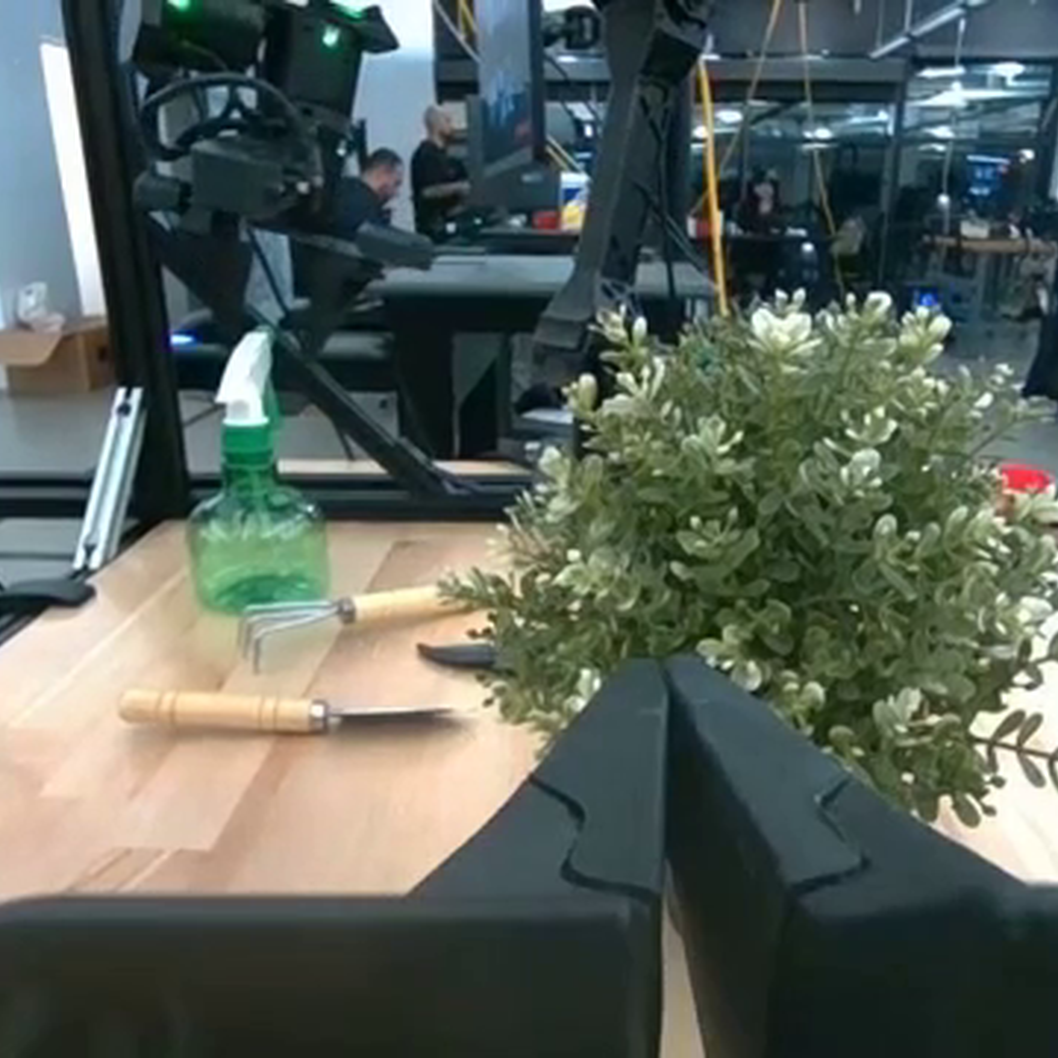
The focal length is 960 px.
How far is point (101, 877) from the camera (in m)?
0.37
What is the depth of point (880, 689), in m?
0.24
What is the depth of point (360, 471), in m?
0.82
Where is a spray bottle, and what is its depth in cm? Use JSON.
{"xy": [257, 527], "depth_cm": 56.6}
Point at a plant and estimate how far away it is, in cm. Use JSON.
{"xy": [777, 527], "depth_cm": 24.3}
